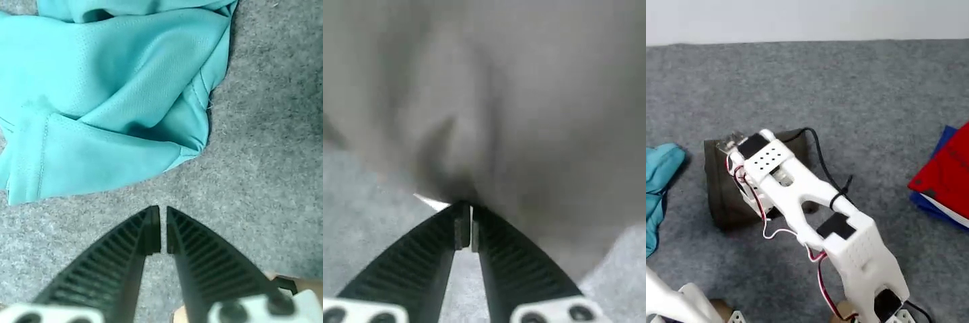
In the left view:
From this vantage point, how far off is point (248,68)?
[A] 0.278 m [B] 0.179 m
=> B
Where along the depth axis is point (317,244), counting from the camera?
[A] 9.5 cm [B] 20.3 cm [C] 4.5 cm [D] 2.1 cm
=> B
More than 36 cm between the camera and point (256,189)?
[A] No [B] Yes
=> A
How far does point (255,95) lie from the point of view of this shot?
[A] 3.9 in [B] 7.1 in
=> B
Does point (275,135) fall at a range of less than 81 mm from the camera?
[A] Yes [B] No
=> B
